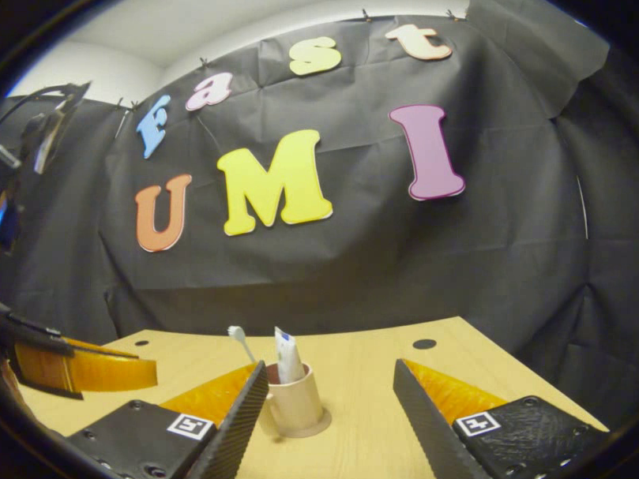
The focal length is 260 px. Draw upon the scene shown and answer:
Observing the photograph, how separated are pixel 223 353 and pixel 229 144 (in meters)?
0.768

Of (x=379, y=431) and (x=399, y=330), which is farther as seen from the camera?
(x=399, y=330)

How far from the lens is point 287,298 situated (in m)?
0.700

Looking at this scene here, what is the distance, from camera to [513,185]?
1.644ft

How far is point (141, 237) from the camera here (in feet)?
2.889

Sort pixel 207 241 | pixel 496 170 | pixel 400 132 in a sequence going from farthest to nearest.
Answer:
pixel 207 241 > pixel 400 132 > pixel 496 170

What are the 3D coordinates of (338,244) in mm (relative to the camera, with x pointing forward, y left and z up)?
(671, -50, -14)

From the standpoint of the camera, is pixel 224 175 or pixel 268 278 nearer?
pixel 268 278

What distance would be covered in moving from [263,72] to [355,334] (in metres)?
1.127

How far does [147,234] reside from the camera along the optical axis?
87.6 cm

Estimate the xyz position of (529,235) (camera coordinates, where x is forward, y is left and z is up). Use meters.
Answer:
(0.483, -0.539, 0.021)

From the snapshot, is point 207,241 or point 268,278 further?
point 207,241

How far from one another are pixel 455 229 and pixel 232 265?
25.80 inches

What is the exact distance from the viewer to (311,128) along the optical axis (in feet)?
2.361

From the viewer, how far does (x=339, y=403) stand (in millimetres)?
319

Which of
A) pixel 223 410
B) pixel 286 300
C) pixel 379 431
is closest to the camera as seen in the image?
pixel 223 410

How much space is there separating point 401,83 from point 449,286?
0.709 meters

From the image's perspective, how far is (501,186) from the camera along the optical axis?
51.7 cm

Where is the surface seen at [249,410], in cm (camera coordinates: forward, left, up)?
(9.4, 3.7, -9.5)

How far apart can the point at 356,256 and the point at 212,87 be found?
1.037 metres

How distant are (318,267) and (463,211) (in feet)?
1.384

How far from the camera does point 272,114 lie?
0.773 metres

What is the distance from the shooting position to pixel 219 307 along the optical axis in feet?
2.418
